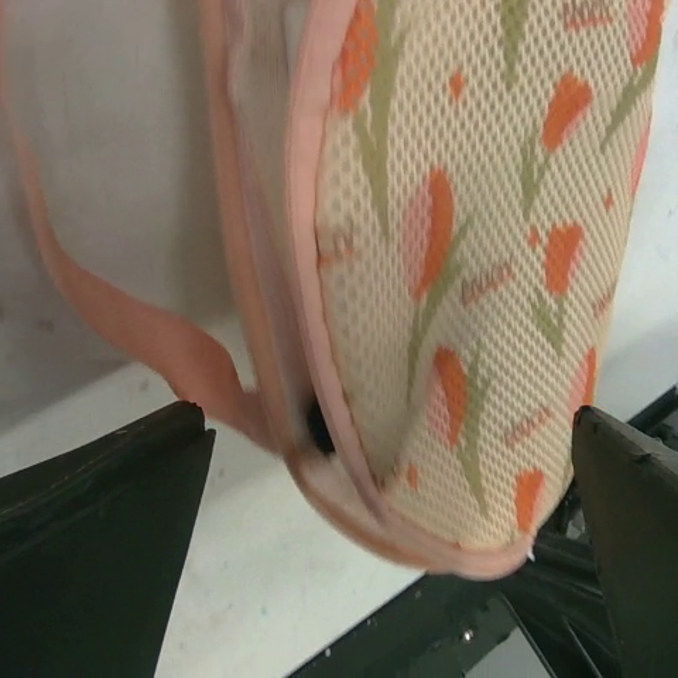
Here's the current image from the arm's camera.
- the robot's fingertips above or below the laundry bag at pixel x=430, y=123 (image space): below
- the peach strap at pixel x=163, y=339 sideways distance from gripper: left: 6 cm
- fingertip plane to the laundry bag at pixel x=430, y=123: 4 cm
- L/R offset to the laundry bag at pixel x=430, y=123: right: 1 cm
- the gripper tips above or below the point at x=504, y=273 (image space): below
